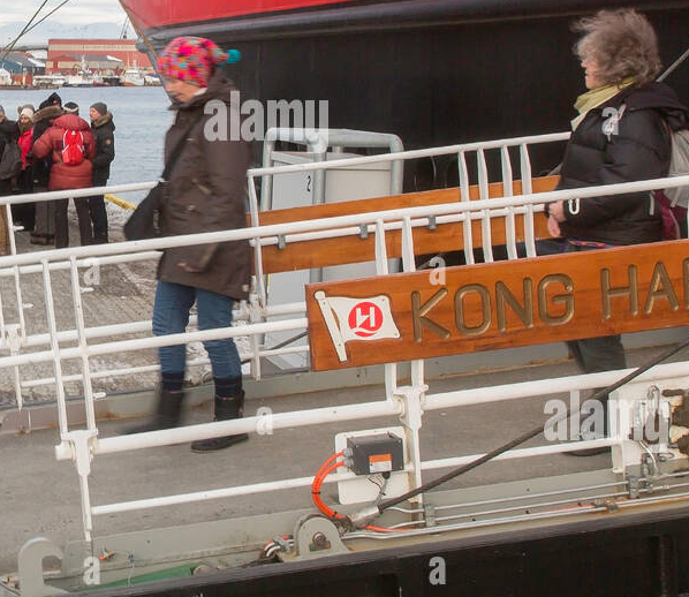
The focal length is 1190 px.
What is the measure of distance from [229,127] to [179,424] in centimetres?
124

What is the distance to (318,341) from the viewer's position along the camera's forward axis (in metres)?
3.42

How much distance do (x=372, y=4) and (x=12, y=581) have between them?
692cm

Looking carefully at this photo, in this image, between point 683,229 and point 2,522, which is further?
point 683,229

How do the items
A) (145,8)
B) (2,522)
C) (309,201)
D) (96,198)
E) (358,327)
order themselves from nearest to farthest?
(358,327), (2,522), (309,201), (96,198), (145,8)

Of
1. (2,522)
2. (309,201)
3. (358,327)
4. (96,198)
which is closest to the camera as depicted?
(358,327)

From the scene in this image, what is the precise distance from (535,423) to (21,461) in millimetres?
2031

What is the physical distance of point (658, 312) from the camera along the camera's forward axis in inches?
144

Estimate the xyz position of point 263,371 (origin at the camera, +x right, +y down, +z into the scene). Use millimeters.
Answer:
(-454, 400, 6682)

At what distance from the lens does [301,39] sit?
1096cm

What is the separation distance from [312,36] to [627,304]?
24.9ft

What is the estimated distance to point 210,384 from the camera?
527 centimetres

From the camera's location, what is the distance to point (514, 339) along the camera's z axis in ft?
11.8

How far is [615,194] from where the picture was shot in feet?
12.9

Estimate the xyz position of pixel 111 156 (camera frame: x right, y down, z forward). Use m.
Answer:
(-2.49, -1.51, 12.53)

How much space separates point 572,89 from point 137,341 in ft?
14.9

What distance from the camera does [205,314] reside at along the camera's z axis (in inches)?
185

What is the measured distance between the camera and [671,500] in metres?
3.69

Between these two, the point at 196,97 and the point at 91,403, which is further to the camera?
the point at 196,97

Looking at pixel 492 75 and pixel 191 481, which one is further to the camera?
pixel 492 75

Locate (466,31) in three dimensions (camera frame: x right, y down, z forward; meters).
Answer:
(0.87, -1.90, 8.42)

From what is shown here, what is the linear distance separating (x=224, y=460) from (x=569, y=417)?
1338 millimetres

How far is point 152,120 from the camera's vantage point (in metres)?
77.7
